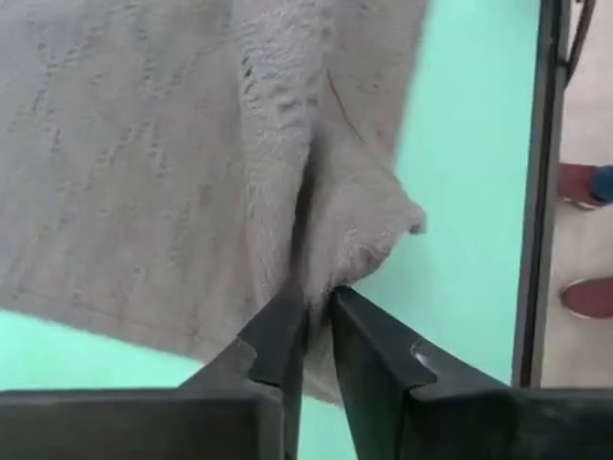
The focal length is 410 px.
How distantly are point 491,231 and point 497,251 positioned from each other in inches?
0.45

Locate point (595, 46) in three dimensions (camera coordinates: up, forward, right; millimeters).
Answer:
(524, 1235, 822)

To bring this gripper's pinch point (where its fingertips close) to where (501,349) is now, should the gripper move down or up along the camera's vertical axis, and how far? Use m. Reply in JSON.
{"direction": "down", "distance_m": 0.046}

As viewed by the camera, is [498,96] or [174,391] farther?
[498,96]

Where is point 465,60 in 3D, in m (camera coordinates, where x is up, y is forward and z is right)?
(0.102, 0.256, 0.095)

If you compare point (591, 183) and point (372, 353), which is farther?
point (591, 183)

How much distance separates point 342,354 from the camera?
0.091 metres

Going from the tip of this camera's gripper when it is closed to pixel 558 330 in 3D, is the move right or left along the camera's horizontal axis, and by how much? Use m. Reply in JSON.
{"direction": "right", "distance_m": 0.644}

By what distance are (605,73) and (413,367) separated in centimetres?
150.5

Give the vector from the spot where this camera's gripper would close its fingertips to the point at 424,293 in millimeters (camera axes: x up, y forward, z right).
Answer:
(-15, 125, 63)

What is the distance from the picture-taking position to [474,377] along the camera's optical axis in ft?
0.205

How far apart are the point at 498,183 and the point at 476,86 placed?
0.060 meters

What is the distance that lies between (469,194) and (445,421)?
213 mm

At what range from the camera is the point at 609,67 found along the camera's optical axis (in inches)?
48.54

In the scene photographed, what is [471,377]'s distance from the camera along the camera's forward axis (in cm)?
6.2

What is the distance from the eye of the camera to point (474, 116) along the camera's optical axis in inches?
9.84

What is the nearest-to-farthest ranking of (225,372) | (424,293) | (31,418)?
1. (31,418)
2. (225,372)
3. (424,293)

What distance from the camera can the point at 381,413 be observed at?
0.069 m

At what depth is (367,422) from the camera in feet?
0.250

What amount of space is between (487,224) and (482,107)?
6.9 centimetres

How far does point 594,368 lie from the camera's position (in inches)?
43.27

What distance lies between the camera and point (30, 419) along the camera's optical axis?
0.110ft

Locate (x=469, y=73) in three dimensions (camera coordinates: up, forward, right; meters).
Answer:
(0.094, 0.255, 0.097)

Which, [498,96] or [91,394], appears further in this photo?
[498,96]

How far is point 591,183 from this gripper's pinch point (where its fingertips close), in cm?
121.1

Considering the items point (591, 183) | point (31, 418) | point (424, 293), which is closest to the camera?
point (31, 418)

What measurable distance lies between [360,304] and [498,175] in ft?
0.617
